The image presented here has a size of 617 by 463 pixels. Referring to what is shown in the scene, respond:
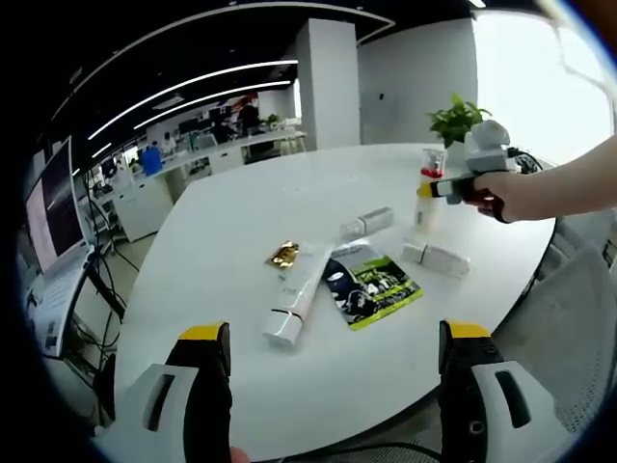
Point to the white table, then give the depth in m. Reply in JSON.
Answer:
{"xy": [242, 223], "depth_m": 0.478}

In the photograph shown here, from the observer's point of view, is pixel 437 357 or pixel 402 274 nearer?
pixel 437 357

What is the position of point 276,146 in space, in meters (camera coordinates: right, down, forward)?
(-0.938, -1.624, 3.299)

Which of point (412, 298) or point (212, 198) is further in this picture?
point (212, 198)

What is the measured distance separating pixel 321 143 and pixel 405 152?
188.7cm

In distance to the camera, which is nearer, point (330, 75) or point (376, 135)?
point (330, 75)

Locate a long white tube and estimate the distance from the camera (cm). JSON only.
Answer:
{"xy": [295, 298], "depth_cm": 24.7}

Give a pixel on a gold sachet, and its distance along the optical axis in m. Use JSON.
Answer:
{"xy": [283, 255], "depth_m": 0.363}

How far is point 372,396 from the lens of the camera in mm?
161

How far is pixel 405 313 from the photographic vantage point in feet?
0.807

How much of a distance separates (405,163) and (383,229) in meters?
0.590

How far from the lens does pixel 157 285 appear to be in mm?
302

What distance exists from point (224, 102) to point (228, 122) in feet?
4.185

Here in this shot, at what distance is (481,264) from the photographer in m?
0.299

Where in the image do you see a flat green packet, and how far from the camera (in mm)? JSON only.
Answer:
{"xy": [370, 282], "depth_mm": 294}

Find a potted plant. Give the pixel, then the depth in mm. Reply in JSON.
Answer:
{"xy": [456, 118], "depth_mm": 734}

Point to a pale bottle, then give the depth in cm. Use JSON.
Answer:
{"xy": [366, 223], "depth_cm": 39.2}

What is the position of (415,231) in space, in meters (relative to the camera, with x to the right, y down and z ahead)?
(0.181, -0.011, 0.398)

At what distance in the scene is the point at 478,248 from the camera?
33.6 centimetres

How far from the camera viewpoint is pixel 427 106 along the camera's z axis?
209.0 centimetres

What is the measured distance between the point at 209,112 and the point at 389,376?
5385 millimetres

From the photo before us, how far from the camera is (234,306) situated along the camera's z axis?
27.2 cm

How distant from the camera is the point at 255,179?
2.526 feet
